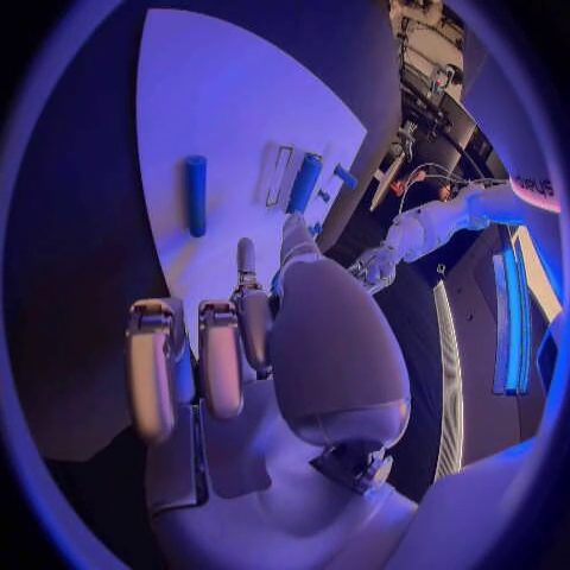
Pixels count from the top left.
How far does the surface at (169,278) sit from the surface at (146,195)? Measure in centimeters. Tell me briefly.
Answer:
Best guess: 7.2 cm.
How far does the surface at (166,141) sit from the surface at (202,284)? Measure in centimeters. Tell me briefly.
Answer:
Best guess: 13.3 cm.
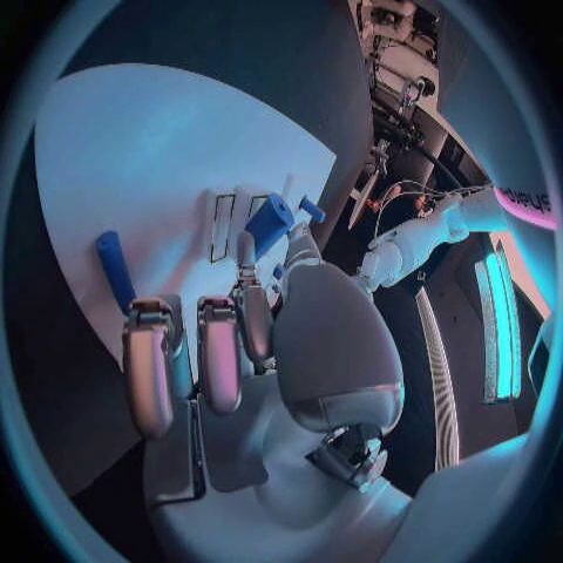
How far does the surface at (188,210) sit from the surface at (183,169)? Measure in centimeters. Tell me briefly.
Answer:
Best guess: 2.7 cm.
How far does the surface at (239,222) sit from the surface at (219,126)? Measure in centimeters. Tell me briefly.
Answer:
Best guess: 7.1 cm.
